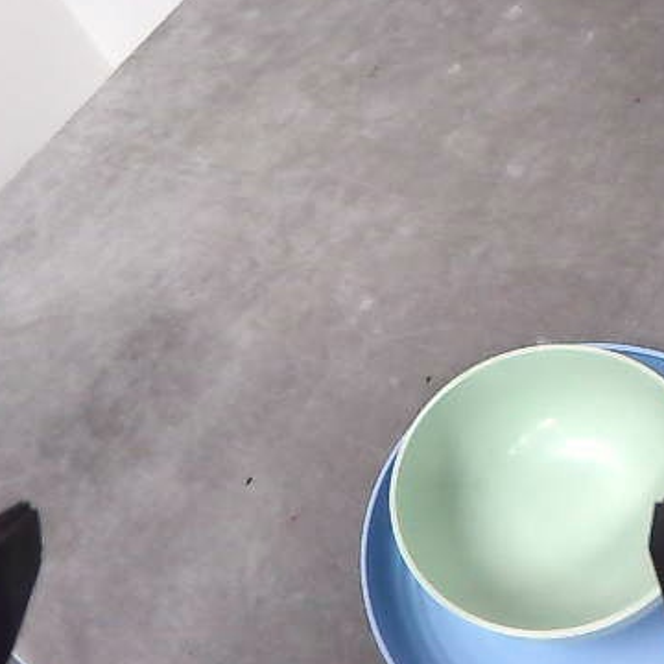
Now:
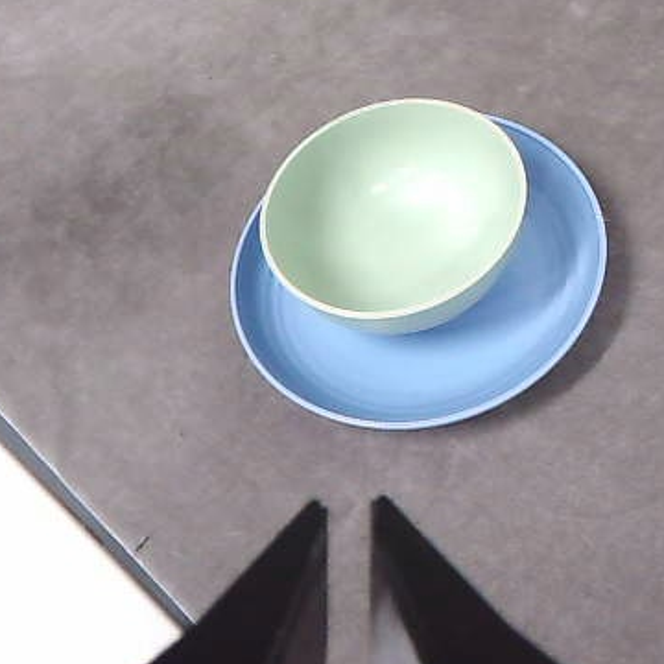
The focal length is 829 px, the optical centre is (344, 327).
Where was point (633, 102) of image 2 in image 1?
[580, 244]
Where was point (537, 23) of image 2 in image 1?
[479, 188]
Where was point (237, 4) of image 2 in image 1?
[209, 223]
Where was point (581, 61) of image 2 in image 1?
[525, 215]
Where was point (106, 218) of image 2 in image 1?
[106, 443]
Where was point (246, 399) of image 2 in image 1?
[250, 604]
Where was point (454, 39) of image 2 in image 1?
[406, 217]
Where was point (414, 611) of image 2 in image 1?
on the gripper
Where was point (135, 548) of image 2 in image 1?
out of view
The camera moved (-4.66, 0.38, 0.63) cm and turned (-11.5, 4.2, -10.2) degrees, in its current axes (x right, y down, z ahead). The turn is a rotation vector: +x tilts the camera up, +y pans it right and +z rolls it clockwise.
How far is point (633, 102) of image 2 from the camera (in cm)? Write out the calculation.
Same point in image 1: (580, 244)
Lens distortion: small
With the camera's turn undone = (580, 244) rotated by (11.5, -4.2, 10.2) degrees = (549, 114)
Parallax in x = 549 - 633 = -84 px
Pixels from centre = 549 - 344 = 205 px
Depth = (focal length * move right - pixels from centre * move ahead) / parallax = (829 * (-4.66) - 205 * 0.63) / (-84) = (-3863.14 - 129.15) / (-84) = -3992.29 / (-84) = 47.5 cm
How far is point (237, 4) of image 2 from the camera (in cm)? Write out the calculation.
Same point in image 1: (209, 223)
Lens distortion: small
With the camera's turn undone = (209, 223) rotated by (11.5, -4.2, 10.2) degrees = (175, 15)
Parallax in x = 175 - 237 = -62 px
Pixels from centre = 175 - 344 = -169 px
Depth = (focal length * move right - pixels from centre * move ahead) / parallax = (829 * (-4.66) - (-169) * 0.63) / (-62) = (-3863.14 - (-106.47)) / (-62) = -3756.67 / (-62) = 60.6 cm
